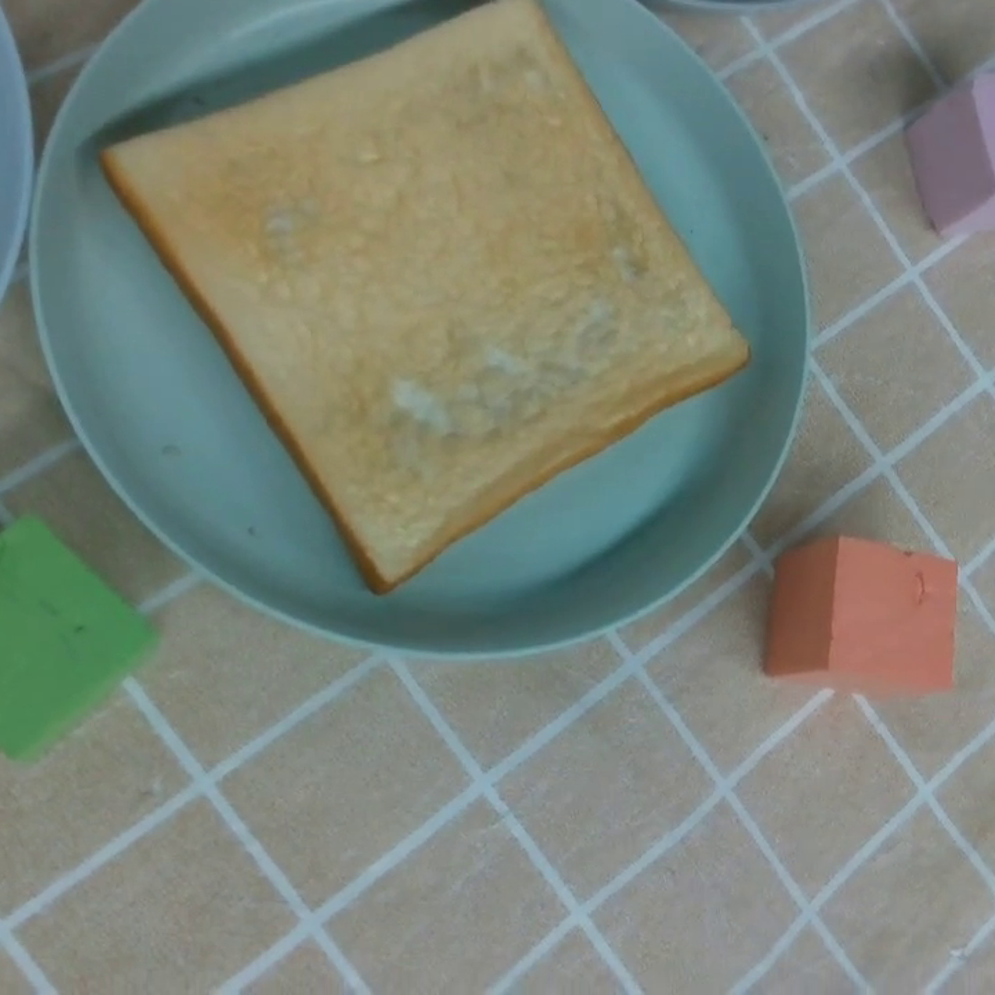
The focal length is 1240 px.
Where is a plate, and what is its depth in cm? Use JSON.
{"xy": [176, 455], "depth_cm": 28.9}
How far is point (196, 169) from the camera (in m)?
0.29
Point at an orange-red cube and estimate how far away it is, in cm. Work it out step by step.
Pixel: (863, 614)
Opposite edges: (770, 603), (955, 629)
Apparent span = √((955 - 770)² + (629 - 603)²) = 187 px
Real span ≈ 4.8 cm
Depth = focal length · real span / apparent span = 1240 · 4.8 / 187 = 31.8 cm
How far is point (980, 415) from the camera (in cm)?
37.5
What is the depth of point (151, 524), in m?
0.27
